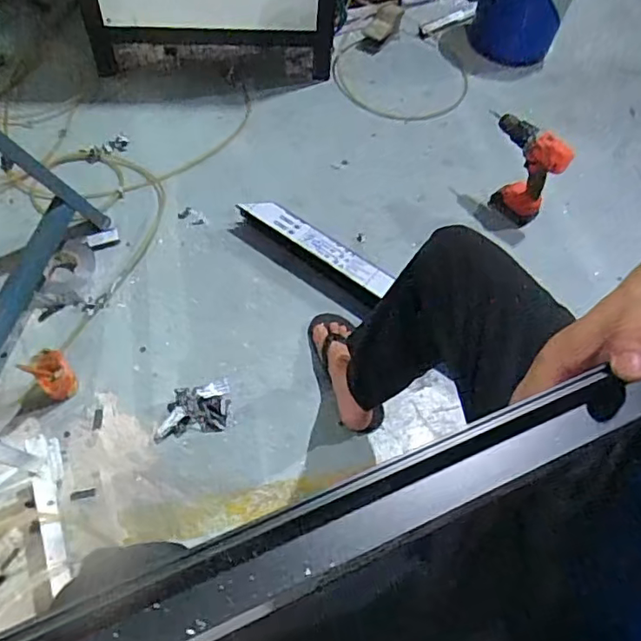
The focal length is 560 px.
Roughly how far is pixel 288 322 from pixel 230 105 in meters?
0.792

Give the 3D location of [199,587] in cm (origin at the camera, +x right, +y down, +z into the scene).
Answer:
(-5.5, 12.1, 25.5)

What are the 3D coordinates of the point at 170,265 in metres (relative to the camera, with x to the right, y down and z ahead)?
(-0.351, -0.129, 1.307)

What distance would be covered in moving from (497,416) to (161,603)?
0.613 feet

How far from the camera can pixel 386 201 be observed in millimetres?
1470

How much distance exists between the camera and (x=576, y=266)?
1.413m

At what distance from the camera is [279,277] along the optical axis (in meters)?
1.304

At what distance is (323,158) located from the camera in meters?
1.522

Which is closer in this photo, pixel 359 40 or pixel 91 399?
pixel 91 399

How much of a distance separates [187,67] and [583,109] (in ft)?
3.987

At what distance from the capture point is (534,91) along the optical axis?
1786 mm

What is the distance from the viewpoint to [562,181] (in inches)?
60.52

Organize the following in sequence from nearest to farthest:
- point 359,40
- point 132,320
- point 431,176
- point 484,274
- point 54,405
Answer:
1. point 484,274
2. point 54,405
3. point 132,320
4. point 431,176
5. point 359,40

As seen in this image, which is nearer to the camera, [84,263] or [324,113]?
[84,263]

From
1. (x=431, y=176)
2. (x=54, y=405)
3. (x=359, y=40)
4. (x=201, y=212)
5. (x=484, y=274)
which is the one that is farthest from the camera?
(x=359, y=40)

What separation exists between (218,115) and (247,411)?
95.1 centimetres

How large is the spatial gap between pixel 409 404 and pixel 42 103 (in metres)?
1.344

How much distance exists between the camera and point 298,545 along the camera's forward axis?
26.9 cm

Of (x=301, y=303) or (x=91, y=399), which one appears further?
(x=301, y=303)

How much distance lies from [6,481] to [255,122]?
1.106 meters

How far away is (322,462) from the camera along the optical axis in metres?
1.090

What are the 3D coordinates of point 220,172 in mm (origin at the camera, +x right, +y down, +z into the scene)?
(-261, -385, 1450)

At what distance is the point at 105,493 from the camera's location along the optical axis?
101.9 centimetres
